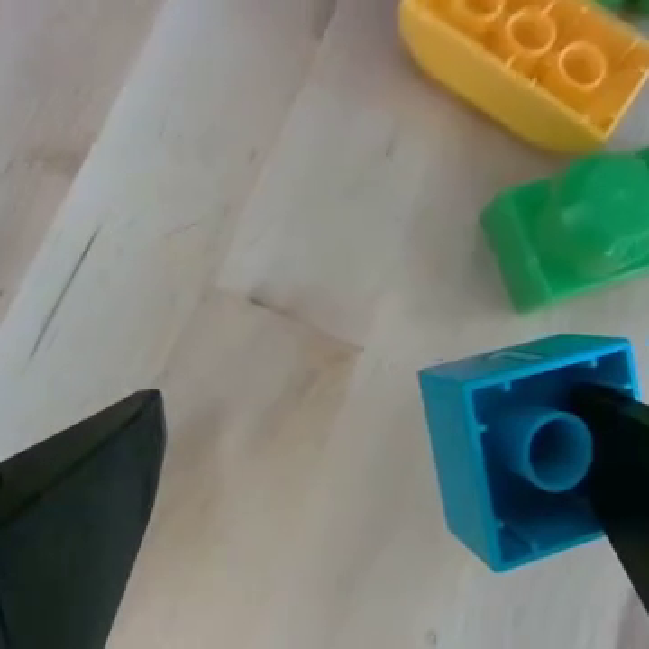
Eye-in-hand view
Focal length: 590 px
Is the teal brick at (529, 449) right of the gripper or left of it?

right

